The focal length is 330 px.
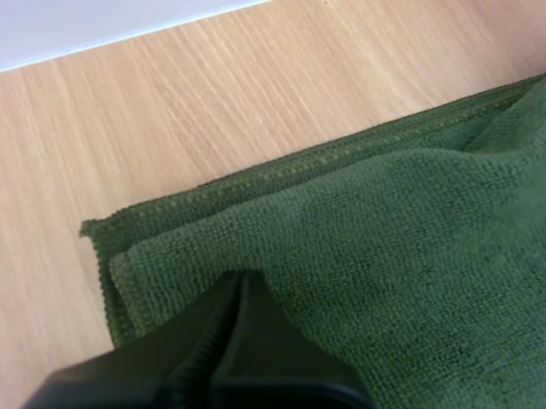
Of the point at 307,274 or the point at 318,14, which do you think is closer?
the point at 307,274

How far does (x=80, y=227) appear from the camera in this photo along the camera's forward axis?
124 mm

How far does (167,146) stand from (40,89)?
5.7 cm

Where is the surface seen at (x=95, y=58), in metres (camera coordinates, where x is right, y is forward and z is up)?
(-0.079, 0.142, 0.063)

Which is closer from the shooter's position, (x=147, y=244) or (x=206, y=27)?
(x=147, y=244)

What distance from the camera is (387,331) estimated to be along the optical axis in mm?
125

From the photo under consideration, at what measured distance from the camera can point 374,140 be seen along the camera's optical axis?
15.0cm

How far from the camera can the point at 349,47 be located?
0.162 metres

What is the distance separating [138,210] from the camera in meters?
0.128

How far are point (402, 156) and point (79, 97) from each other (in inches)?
5.46

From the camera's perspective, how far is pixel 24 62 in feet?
0.448

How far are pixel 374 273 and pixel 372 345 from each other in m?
0.027

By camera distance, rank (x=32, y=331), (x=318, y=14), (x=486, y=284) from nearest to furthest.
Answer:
(x=32, y=331) → (x=486, y=284) → (x=318, y=14)

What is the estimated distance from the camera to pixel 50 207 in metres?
0.125

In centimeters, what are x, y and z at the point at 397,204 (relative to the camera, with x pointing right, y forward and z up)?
(4.9, 13.6, -0.1)

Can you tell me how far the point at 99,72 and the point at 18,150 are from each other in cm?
4.5

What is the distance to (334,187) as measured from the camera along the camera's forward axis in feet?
0.447
